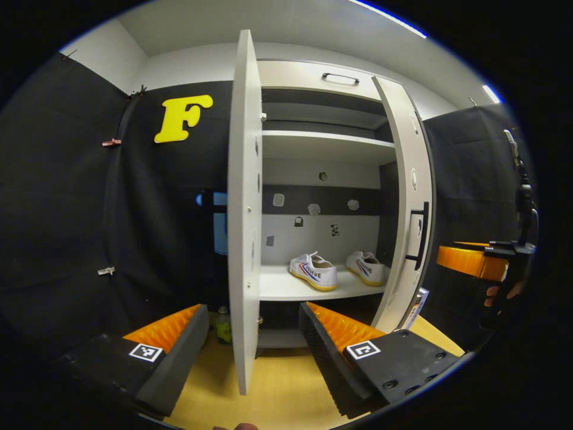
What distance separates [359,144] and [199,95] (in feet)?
2.737

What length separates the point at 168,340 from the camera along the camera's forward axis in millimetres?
73

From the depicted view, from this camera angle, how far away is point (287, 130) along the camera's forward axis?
2.195ft

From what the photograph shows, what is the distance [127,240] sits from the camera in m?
0.654

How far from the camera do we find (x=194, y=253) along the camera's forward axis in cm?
78.0

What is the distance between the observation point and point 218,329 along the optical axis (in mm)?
563

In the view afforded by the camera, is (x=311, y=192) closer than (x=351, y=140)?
No

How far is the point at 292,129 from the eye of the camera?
0.671 meters

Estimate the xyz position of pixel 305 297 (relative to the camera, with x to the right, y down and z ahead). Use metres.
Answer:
(0.055, 0.232, 0.437)

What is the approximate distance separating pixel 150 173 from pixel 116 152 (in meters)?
0.246

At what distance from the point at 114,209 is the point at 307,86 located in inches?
37.67

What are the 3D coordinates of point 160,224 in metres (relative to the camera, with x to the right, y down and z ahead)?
(-0.569, 0.051, 0.730)

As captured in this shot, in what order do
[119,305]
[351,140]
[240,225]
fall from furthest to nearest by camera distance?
[119,305] → [351,140] → [240,225]

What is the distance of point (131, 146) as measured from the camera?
2.118ft

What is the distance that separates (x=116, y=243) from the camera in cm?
60.9

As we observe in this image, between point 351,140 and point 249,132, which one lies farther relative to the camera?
point 351,140

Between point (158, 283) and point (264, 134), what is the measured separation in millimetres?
902

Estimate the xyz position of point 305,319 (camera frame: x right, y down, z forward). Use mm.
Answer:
(19, 95, 133)

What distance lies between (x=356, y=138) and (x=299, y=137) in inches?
6.33

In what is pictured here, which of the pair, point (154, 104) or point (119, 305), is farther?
point (154, 104)

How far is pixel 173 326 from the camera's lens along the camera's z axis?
0.294 feet

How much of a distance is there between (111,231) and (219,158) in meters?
0.652

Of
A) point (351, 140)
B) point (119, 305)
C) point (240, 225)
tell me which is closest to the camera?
point (240, 225)
